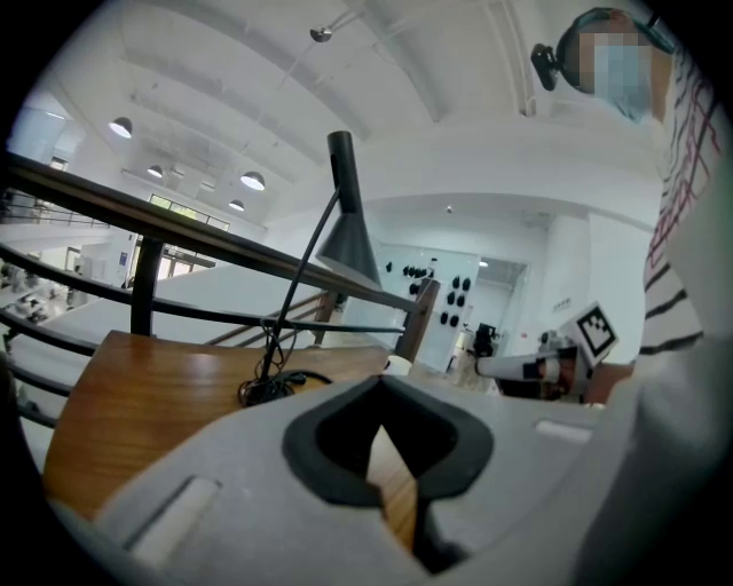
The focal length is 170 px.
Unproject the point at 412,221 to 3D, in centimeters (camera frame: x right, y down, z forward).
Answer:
(99.3, -174.3, 414.1)

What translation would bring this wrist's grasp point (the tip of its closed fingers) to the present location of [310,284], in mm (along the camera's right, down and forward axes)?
(-233, -74, 490)

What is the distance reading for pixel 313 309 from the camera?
231.7 centimetres

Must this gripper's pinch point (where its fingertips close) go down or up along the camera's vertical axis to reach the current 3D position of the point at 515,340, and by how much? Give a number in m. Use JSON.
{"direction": "down", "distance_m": 0.780}

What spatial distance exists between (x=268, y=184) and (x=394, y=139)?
173.40 inches

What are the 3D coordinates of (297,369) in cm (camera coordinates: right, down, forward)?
(-21.0, 21.8, 42.9)

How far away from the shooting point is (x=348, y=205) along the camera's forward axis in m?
0.297

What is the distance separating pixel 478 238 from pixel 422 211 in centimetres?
149.5

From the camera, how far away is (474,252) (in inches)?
126.51

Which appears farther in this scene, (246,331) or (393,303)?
(246,331)

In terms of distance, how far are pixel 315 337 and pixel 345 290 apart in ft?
6.263

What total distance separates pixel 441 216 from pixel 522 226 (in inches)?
70.29

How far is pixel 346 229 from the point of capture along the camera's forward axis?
0.290m

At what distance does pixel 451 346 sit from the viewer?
10.584 ft

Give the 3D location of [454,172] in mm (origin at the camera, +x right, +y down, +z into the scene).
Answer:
(882, -1298, 1579)

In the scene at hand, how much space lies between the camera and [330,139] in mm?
241

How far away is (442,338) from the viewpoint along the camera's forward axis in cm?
335.1

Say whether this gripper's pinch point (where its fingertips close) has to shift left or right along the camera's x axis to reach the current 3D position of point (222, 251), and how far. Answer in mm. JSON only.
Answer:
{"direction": "left", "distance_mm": 401}

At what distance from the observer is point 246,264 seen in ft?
1.385

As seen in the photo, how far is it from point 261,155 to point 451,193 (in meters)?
4.814

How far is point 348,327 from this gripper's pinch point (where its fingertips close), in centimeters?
75.7

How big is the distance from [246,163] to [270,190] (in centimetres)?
122.7

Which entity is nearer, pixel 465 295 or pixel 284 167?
pixel 465 295

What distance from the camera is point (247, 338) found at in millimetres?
1672

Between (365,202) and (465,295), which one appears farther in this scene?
(465,295)

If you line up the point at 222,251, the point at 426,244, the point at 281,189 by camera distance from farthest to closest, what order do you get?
1. the point at 281,189
2. the point at 426,244
3. the point at 222,251

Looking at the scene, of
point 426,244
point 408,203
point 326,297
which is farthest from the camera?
point 426,244
